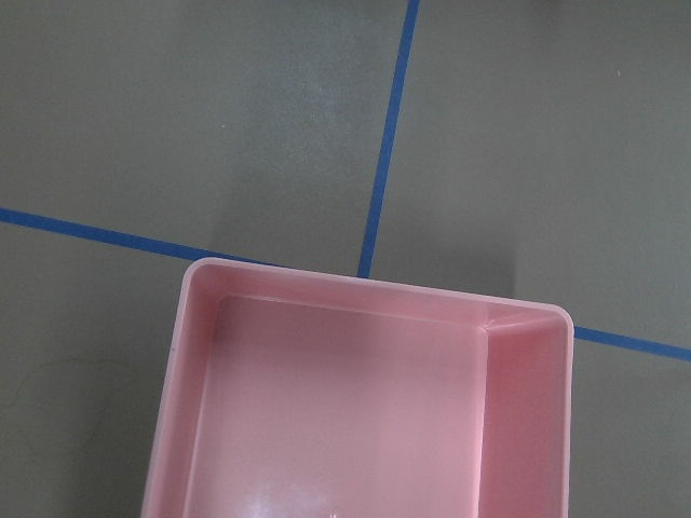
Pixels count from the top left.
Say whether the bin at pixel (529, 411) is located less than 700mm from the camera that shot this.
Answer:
Yes
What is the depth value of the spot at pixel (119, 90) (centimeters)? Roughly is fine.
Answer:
About 40cm
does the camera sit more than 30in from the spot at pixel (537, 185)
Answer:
No
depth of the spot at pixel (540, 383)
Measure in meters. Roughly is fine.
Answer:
About 0.34m
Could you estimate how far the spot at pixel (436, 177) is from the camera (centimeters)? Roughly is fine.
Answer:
About 43cm
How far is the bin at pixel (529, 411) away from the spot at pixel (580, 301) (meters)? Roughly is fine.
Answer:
About 0.14m
